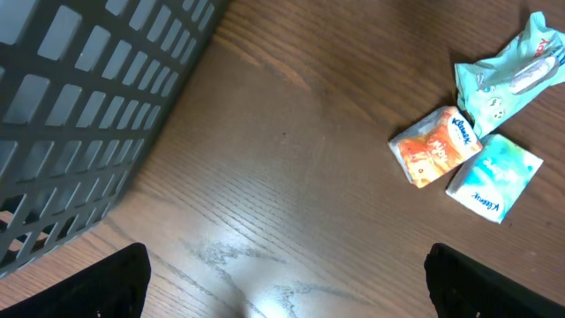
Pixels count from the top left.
<question>Suppose the teal Kleenex pack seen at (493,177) gets flicked horizontally so it crosses the whole picture before leaving. Does it go right or left?
A. right
B. left</question>
<answer>B</answer>
<question>From the middle of the image, which direction, left or right, should a sideways sweep go so that it meets the teal Kleenex pack on its way to the border?
A. left
B. right</question>
<answer>B</answer>
